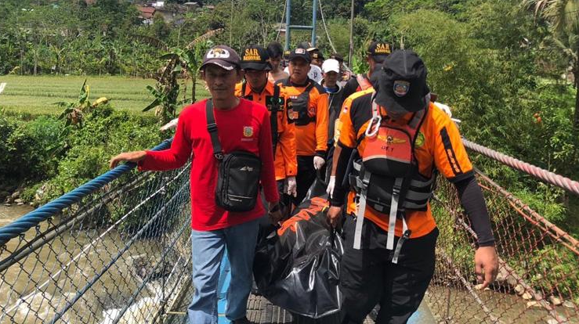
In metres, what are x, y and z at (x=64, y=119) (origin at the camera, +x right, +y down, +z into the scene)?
(-6.47, -1.23, 12.98)

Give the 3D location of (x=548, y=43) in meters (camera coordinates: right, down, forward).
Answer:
(7.84, -3.59, 13.52)

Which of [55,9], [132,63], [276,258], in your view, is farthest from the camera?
[55,9]

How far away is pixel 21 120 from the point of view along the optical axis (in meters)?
15.0

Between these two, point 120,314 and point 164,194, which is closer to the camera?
point 120,314

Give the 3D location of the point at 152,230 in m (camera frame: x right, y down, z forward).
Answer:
(-0.91, 0.46, 3.00)

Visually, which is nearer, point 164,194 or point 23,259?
point 23,259

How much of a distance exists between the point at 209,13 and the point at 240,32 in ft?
46.1

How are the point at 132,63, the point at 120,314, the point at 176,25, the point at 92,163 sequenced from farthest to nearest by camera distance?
the point at 176,25, the point at 132,63, the point at 92,163, the point at 120,314

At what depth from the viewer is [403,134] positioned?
1.85 meters

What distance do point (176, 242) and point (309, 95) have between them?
1.52 meters

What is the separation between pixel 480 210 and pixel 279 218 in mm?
1227

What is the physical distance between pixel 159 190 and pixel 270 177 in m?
0.74

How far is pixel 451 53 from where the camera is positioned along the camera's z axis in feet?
33.3

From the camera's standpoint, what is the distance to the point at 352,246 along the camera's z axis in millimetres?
2071

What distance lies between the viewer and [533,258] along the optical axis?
20.4ft

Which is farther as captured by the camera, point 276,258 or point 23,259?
point 276,258

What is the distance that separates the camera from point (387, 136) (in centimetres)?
188

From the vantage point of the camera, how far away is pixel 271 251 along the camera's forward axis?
8.44 feet

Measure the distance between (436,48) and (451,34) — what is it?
1.84 ft

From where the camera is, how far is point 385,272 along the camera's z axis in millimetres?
2095

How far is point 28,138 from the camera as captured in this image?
12347 mm

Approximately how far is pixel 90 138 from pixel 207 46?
506cm
